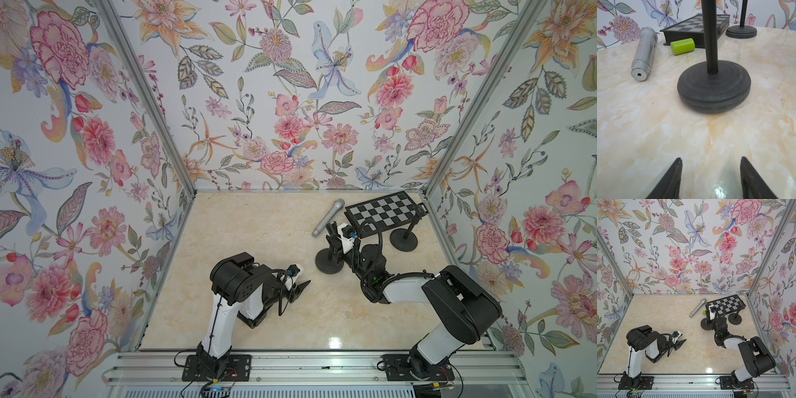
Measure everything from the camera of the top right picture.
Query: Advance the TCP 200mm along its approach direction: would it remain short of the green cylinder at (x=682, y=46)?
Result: yep
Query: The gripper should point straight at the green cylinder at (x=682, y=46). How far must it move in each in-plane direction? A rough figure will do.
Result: 76mm left and 68mm up
